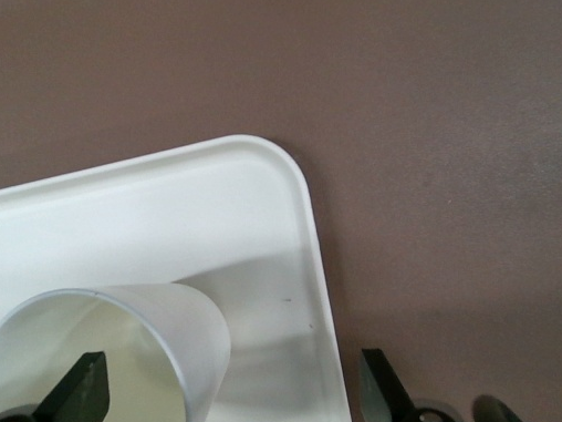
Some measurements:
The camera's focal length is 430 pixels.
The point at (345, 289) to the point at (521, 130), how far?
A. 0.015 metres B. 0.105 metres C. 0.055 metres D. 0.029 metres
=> B
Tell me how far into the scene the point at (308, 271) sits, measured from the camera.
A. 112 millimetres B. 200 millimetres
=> B
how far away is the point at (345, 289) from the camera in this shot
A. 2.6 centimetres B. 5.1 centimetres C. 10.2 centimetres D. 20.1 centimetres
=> D
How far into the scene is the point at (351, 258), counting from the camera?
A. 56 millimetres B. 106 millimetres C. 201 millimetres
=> C
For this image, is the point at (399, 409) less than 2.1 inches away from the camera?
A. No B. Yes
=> A
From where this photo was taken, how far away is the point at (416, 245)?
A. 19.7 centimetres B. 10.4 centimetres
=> A
